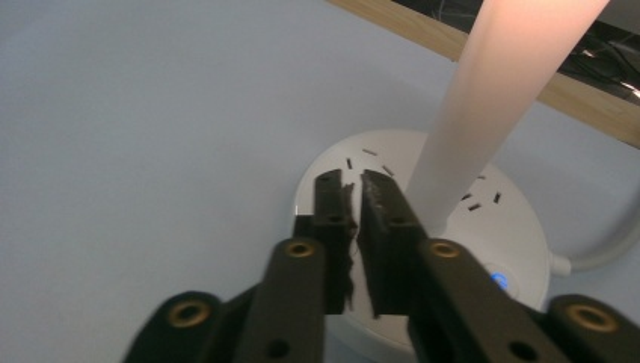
Tell me whether pixel x=260, y=176 is closer to the camera than pixel x=370, y=167. Yes or no?
no
how far pixel x=412, y=59 from pixel x=210, y=279
Use millimetres.
236 mm
Please estimate how far pixel x=390, y=132 lies from pixel x=260, y=176. Use millimetres.
Around 78 mm, point to point.
How far is pixel x=412, y=59 from where the picture was taken? Use millimetres.
I'd estimate 280 mm.
Estimate the distance between the camera and pixel x=210, y=279. Use millimetres.
The camera is 155 mm from pixel x=210, y=279.
